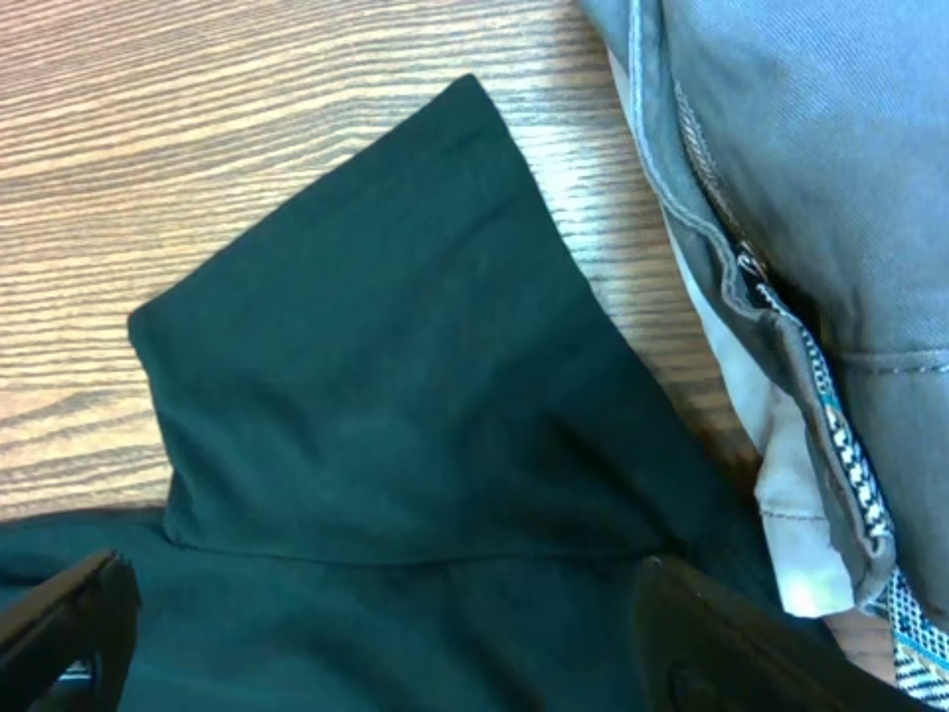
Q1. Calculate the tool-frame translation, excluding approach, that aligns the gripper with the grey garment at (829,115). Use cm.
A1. 6.6 centimeters right, 6.4 centimeters up

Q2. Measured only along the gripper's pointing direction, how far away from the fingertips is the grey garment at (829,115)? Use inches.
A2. about 1.1 inches

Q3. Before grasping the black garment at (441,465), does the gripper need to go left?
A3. no

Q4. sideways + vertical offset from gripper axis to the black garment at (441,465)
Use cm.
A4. 2.0 centimeters right, 5.7 centimeters down

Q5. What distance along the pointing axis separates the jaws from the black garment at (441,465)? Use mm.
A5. about 115 millimeters

